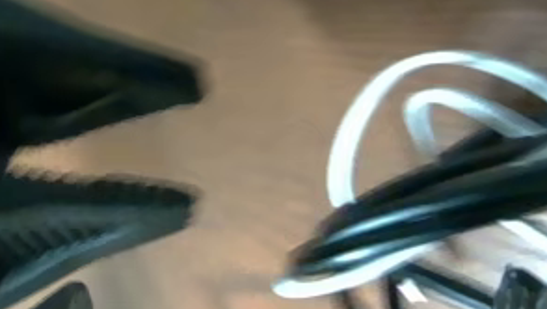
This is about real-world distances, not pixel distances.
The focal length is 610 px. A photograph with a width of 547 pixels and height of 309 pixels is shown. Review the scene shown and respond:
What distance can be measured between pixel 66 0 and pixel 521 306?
404mm

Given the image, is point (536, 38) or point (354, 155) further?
point (354, 155)

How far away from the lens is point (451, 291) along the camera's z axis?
20.7 cm

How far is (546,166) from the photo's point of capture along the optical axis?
15.0 cm

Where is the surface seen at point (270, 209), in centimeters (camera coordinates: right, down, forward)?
(-0.1, 2.5, 27.8)

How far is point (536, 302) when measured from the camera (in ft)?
0.272

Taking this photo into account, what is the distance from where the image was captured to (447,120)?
0.195 meters

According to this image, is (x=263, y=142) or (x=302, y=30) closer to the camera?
(x=302, y=30)

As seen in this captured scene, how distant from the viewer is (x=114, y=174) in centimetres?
40.6

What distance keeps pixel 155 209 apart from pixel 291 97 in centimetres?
11.9

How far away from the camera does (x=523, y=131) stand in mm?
175

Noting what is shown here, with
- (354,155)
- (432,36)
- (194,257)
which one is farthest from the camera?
(194,257)

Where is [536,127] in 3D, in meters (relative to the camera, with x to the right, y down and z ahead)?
(0.075, -0.008, 0.171)

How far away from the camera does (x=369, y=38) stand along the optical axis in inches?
8.42

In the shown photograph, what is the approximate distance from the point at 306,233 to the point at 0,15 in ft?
0.495

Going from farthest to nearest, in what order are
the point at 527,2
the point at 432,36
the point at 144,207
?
1. the point at 432,36
2. the point at 527,2
3. the point at 144,207

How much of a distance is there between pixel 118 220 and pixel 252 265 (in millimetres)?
158

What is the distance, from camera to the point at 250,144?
0.924 ft

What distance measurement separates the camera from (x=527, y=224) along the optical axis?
0.180 m

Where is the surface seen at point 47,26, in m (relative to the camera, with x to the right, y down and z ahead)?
(-0.062, -0.035, 0.163)

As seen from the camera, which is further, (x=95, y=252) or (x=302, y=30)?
(x=302, y=30)

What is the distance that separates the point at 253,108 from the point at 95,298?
0.891ft
